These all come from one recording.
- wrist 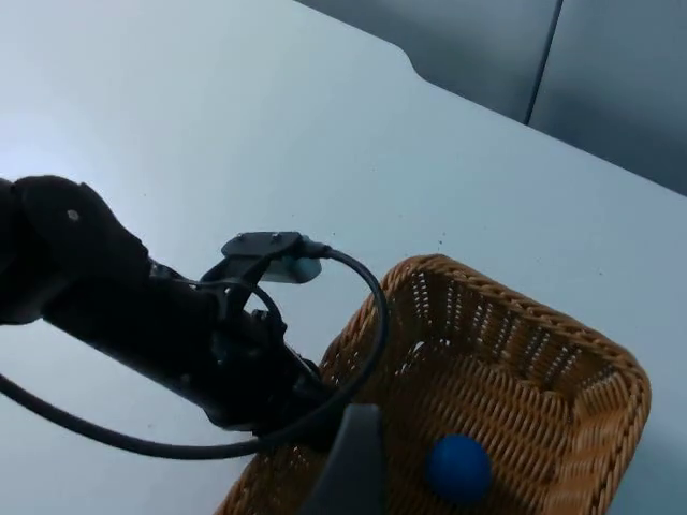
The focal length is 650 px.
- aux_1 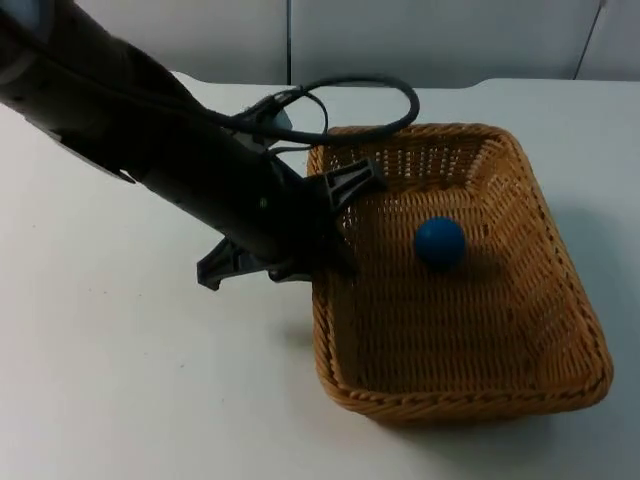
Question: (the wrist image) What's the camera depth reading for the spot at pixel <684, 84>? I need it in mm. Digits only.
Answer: 619

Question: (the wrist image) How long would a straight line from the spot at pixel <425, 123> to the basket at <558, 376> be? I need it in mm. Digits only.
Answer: 310

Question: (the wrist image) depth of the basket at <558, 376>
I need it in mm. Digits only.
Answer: 497

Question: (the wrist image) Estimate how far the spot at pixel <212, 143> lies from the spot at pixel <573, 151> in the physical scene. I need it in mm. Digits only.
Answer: 366

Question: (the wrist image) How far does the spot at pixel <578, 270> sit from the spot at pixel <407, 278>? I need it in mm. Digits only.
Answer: 176

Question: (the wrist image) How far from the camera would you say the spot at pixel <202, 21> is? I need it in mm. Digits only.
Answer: 788

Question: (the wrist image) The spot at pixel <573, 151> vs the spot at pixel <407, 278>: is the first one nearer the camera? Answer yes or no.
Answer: no

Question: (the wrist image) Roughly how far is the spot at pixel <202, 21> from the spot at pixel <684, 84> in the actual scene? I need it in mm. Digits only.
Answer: 531

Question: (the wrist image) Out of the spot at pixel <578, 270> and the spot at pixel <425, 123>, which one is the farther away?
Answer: spot at pixel <425, 123>

